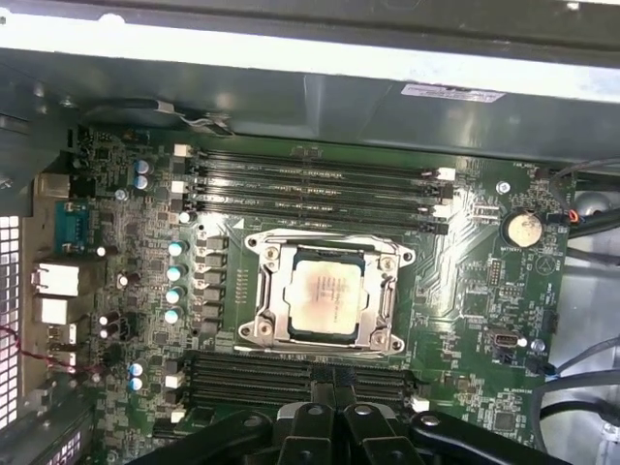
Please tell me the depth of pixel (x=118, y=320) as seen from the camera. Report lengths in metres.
Its depth is about 0.240 meters.
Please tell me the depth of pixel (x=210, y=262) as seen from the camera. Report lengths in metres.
Its depth is about 0.233 meters.
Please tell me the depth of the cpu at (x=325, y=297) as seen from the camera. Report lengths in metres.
Its depth is about 0.231 meters.
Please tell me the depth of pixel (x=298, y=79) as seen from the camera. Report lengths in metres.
Its depth is about 0.129 meters.
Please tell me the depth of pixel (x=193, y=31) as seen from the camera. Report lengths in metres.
Its depth is about 0.080 meters.
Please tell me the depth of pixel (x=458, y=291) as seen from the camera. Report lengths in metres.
Its depth is about 0.238 meters.
